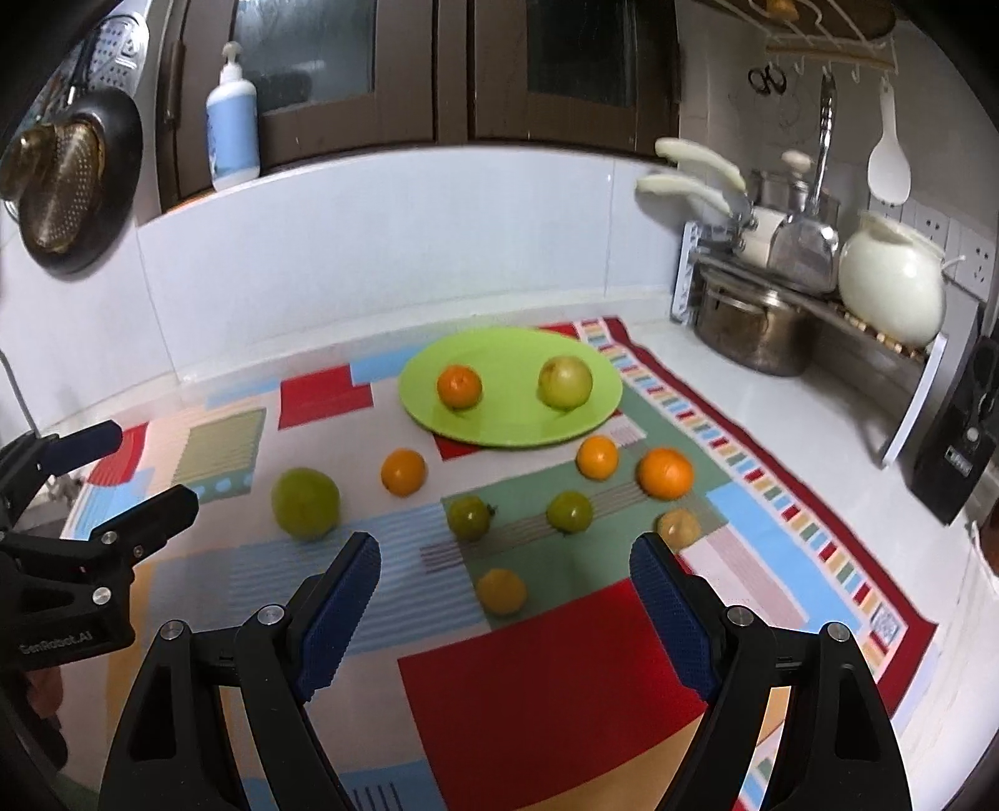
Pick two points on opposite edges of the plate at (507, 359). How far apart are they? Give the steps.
True size ≈ 21.7 cm
Opposite edges: (398, 387), (622, 387)
Size in the image = 622 − 398 = 224 px
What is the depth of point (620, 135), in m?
0.435
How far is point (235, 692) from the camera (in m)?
0.140
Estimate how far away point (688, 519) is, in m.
0.223
